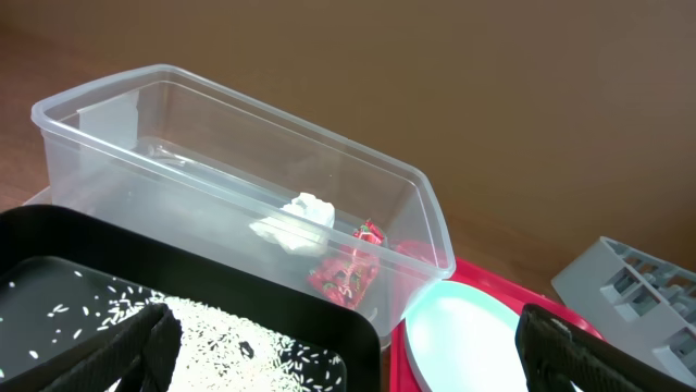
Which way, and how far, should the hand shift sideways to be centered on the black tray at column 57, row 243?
left 21.2 centimetres

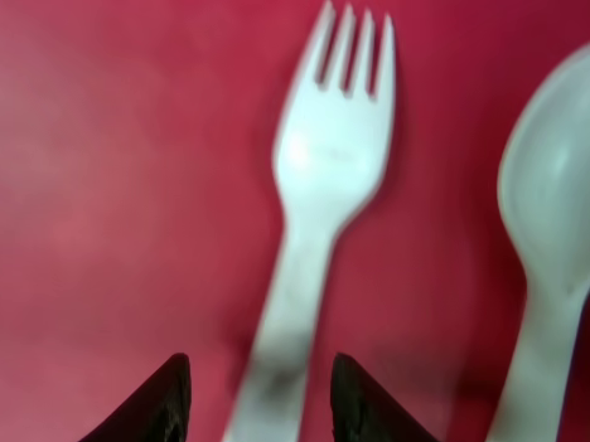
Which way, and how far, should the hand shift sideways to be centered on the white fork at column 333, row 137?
right 1.8 centimetres

